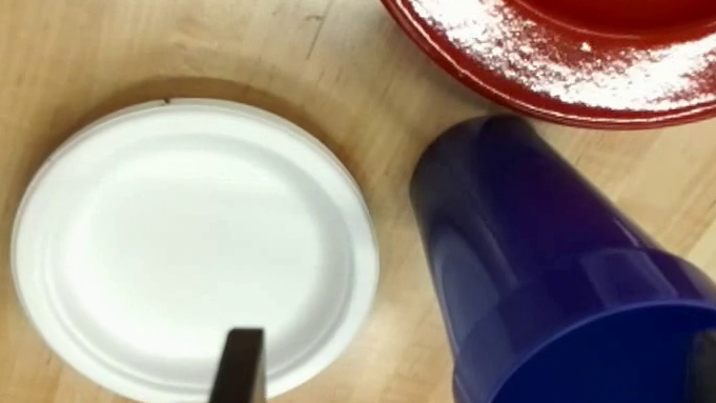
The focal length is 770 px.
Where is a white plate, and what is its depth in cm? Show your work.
Location: (188, 254)
Edge pixels: (11, 269), (374, 234)
Size in pixels = √((374 - 11)² + (269 - 234)²) = 365 px
True size ≈ 15.2 cm
Distance from the camera = focal length · true size / size in pixels = 770 · 15.2 / 365 = 32.1 cm
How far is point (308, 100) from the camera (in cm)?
31.1
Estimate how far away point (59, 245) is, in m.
0.32
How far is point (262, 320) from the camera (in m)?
0.36
